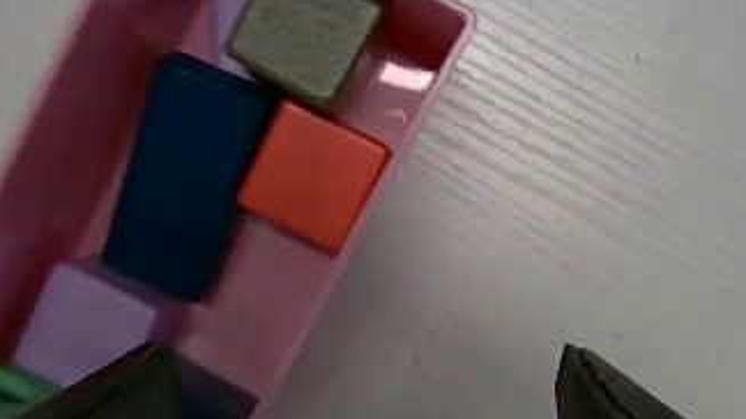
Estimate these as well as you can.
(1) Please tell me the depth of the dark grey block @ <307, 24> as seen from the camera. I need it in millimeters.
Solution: 208 mm
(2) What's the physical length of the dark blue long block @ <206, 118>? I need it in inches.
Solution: 2.4 in
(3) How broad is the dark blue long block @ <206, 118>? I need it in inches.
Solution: 1.1 in
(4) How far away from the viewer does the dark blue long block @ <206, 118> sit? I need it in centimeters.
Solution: 23.0 cm
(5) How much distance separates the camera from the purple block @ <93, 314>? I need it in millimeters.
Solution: 230 mm
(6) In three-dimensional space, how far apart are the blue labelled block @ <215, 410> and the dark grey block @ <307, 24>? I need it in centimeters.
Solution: 10.3 cm
